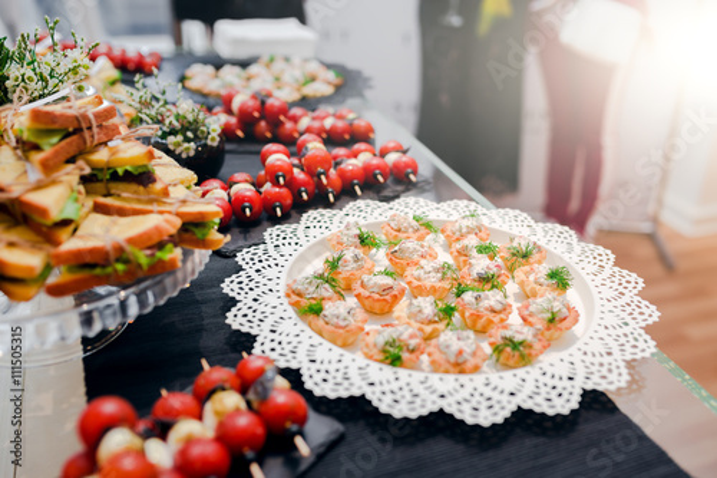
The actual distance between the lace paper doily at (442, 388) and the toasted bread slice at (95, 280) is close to 27.2 centimetres.
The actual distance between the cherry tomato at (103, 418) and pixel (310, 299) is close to 21.6 centimetres.
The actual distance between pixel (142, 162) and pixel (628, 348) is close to 42.0 centimetres.
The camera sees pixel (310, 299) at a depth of 74.4 centimetres.
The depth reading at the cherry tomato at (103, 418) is 58.4 centimetres.
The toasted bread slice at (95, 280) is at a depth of 66.4 centimetres.
